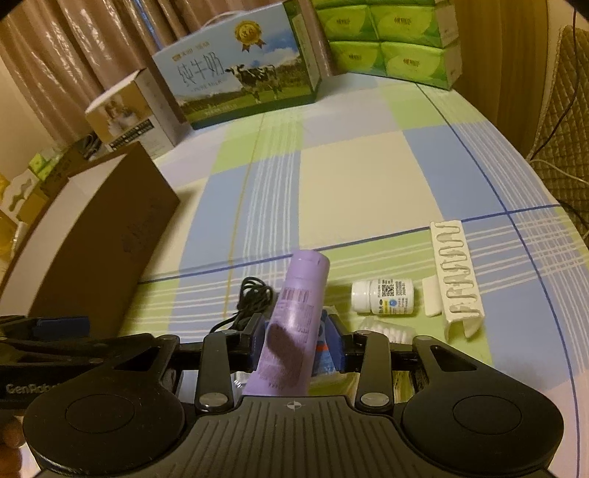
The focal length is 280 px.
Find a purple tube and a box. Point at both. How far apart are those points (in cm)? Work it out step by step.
Purple tube: pixel (285, 366), depth ≈ 13.4 cm
Box: pixel (131, 111), depth ≈ 41.5 cm
Difference in the image plane ≈ 45.6 cm
Depth difference = 41.5 − 13.4 = 28.1 cm
Total distance = √(difference in the image plane² + depth difference²) = √(45.6² + 28.1²) = 53.6 cm
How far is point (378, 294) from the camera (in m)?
0.19
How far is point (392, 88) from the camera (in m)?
0.41
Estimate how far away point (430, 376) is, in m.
0.06
